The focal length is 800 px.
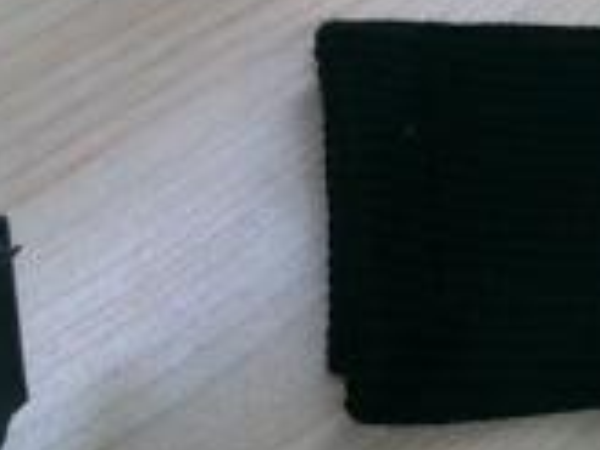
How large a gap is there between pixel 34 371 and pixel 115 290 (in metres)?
0.02

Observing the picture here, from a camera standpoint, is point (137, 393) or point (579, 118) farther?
point (579, 118)

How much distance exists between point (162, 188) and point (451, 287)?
5.9 cm

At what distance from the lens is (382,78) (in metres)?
0.16

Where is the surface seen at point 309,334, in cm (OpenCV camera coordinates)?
(0.1, 2.0, 15.0)

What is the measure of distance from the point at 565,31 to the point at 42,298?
0.12 metres

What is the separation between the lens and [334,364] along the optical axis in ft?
0.48

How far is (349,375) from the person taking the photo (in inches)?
5.69

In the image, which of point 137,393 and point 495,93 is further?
point 495,93

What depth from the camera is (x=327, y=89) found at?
16.0cm

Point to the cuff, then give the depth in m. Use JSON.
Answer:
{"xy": [506, 225], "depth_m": 0.156}

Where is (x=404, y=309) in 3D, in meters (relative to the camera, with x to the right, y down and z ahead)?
(0.019, 0.015, 0.147)

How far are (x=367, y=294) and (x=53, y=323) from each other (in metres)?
0.06

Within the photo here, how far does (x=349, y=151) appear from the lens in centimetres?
15.3

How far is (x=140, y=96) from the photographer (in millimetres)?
161

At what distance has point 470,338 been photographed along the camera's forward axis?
0.15 metres

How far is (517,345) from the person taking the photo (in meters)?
0.15
